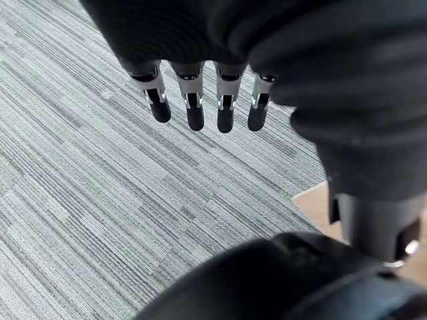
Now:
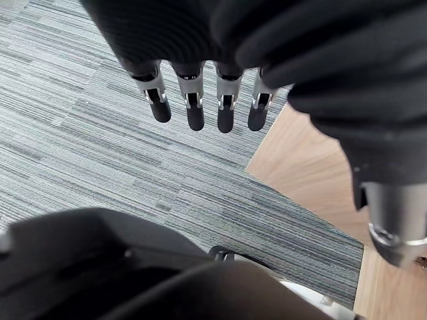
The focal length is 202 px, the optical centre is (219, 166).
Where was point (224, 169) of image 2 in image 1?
[265, 191]
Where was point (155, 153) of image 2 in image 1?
[195, 152]
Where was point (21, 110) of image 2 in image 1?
[77, 74]
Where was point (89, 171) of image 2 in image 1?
[123, 153]
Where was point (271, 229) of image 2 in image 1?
hidden
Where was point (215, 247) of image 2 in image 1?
hidden
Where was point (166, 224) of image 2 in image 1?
[186, 233]
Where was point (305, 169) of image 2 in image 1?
hidden
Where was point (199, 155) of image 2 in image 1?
[241, 167]
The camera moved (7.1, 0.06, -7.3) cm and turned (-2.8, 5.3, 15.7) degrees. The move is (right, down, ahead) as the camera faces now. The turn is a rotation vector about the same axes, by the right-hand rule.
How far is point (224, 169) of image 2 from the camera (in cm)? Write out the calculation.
Same point in image 1: (265, 191)
Lens distortion: small
Corrected for the turn = (265, 191) rotated by (2.8, -5.3, -15.7) degrees = (249, 170)
Disparity in x = 249 - 224 = 25 px
Pixels from centre = 249 - 219 = 30 px
Depth = (focal length × move right - pixels from centre × move ahead) / disparity = (202 × 7.1 - 30 × (-7.3)) / 25 = (1434.2 - (-219)) / 25 = 1653.2 / 25 = 66.1 cm
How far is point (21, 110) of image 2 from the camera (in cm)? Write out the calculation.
Same point in image 1: (77, 74)
Lens distortion: small
Corrected for the turn = (77, 74) rotated by (2.8, -5.3, -15.7) degrees = (20, 103)
Disparity in y = 103 - 110 = -7 px, too small to triangulate
Depth by eye ≈ 70.8 cm
